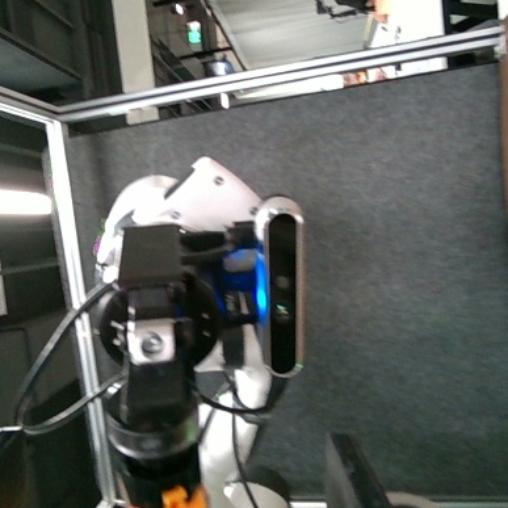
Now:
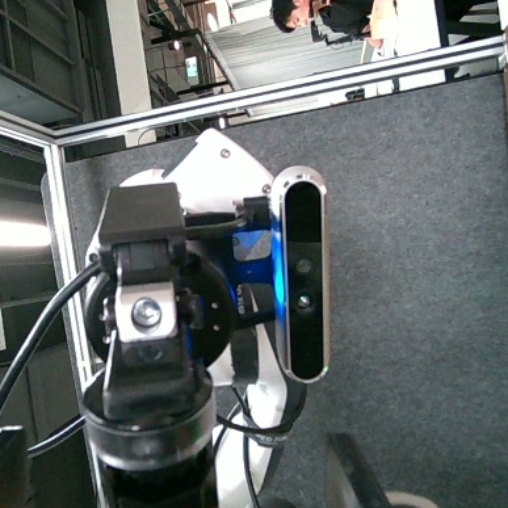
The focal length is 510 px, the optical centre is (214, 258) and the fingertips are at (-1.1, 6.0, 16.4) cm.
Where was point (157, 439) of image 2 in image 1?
[159, 438]
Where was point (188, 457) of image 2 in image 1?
[181, 450]
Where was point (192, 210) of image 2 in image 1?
[190, 229]
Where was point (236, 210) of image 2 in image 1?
[227, 232]
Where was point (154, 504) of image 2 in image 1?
[155, 482]
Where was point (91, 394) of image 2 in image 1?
[112, 404]
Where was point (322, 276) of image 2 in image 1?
[296, 292]
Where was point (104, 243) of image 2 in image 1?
[121, 285]
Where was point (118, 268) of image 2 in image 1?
[131, 306]
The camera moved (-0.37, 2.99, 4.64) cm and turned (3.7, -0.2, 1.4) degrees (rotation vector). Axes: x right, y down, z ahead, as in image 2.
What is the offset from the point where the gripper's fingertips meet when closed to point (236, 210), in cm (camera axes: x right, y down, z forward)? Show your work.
Match in image 1: (227, 232)
Lens distortion: small
With the camera's turn undone = (227, 232) rotated by (-3.7, 0.2, -1.4) degrees = (229, 265)
Parallax in y = 265 − 210 = 55 px
Pixels from centre = 265 − 258 = 7 px
Depth = (focal length × move down − pixels from centre × move ahead) / parallax = (510 × 2.99 − 7 × 4.64) / 55 = (1524.9 − 32.48) / 55 = 1492.42 / 55 = 27.1 cm
Right of the camera = (x − centre x) × depth / focal length = (236 − 214) × 27.1 / 510 = 1.2 cm
Down from the camera = (y − centre y) × depth / focal length = (210 − 258) × 27.1 / 510 = -2.6 cm
Offset = (right, down, depth) − fingertips = (1.2, -2.6, 27.1) − (-1.1, 6.0, 16.4) = (2.3, -8.6, 10.7) cm
Between the fingers? no
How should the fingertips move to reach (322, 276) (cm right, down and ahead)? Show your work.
Match in image 1: (296, 292)
Lens distortion: small
With the camera's turn undone = (296, 292) rotated by (-3.7, 0.2, -1.4) degrees = (300, 323)
Parallax in y = 323 − 276 = 47 px
Pixels from centre = 323 − 258 = 65 px
Depth = (focal length × move down − pixels from centre × move ahead) / parallax = (510 × 2.99 − 65 × 4.64) / 47 = (1524.9 − 301.6) / 47 = 1223.3 / 47 = 26.0 cm
Right of the camera = (x − centre x) × depth / focal length = (322 − 214) × 26.0 / 510 = 5.5 cm
Down from the camera = (y − centre y) × depth / focal length = (276 − 258) × 26.0 / 510 = 0.9 cm
Offset = (right, down, depth) − fingertips = (5.5, 0.9, 26.0) − (-1.1, 6.0, 16.4) = (6.6, -5.1, 9.6) cm
Between the fingers? no
